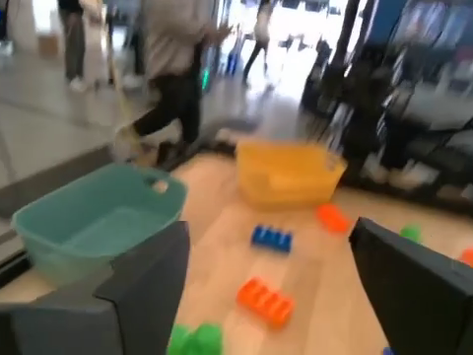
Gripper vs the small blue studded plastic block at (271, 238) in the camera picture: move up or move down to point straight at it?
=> down
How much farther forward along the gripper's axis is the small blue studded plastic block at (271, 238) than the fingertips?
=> 13.4 inches
